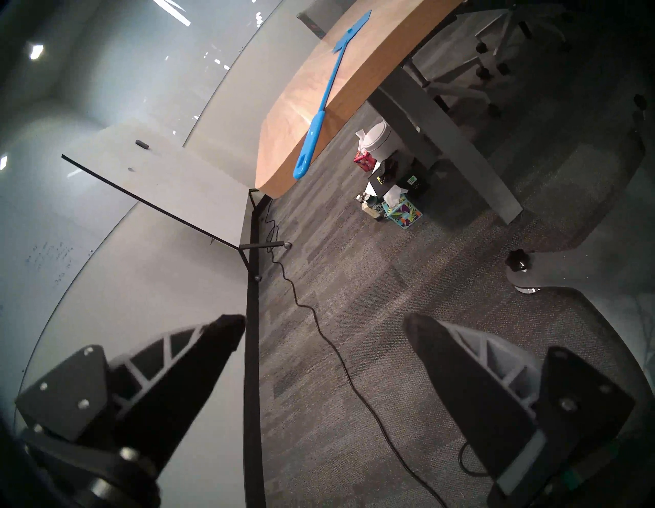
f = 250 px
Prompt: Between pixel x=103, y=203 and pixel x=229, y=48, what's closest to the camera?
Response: pixel x=103, y=203

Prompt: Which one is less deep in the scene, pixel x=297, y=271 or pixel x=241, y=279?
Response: pixel x=297, y=271

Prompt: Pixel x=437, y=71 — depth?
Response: 1.52 m

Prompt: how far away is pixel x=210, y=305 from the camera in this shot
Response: 1.76 m

